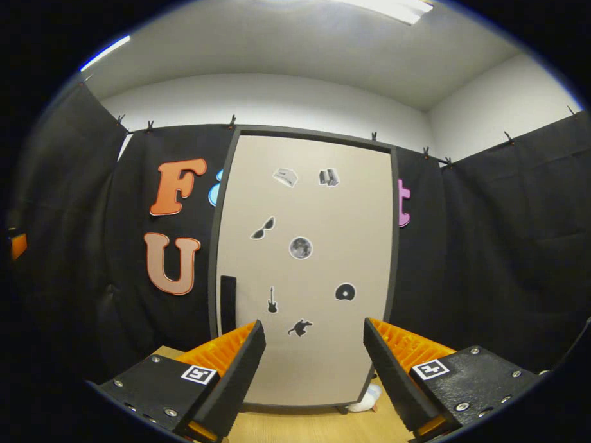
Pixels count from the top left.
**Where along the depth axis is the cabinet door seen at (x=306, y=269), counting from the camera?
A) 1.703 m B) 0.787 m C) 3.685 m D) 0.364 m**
D) 0.364 m

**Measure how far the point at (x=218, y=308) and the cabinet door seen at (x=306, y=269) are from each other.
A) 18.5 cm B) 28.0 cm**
A) 18.5 cm

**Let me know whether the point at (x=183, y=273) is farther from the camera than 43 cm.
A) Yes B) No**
A) Yes

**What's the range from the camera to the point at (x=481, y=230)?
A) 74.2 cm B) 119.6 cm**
A) 74.2 cm

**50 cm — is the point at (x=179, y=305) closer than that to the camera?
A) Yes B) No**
B) No

